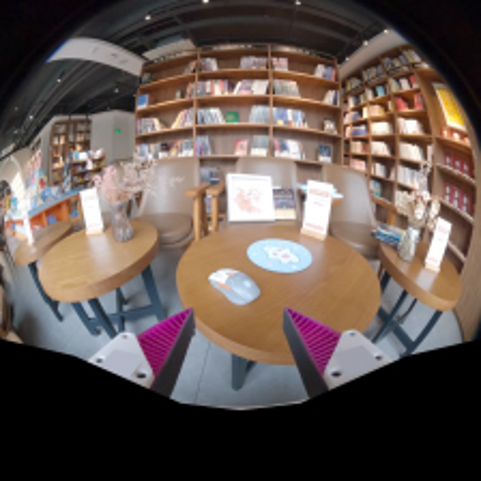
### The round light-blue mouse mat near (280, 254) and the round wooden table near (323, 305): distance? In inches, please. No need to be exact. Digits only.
9

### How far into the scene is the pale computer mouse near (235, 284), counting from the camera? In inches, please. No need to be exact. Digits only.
15

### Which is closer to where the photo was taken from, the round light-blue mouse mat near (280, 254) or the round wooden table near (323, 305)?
round wooden table

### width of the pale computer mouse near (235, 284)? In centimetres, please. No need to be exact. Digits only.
6

